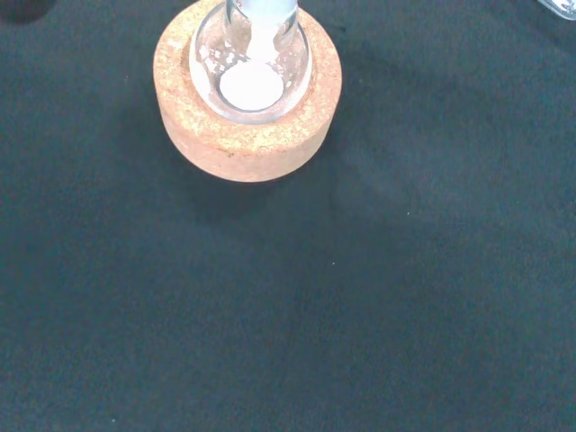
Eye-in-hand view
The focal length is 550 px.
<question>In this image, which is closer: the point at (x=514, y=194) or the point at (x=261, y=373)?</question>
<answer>It's the point at (x=261, y=373).</answer>
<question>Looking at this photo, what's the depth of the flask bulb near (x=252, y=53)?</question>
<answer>That's 0.21 m.</answer>
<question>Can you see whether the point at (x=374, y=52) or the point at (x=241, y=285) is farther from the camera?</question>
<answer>the point at (x=374, y=52)</answer>
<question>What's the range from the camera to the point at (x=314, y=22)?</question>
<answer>Looks like 0.24 m.</answer>
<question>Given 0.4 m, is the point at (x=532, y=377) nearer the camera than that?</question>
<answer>Yes</answer>
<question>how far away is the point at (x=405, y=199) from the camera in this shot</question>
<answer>Somewhere near 0.25 m.</answer>
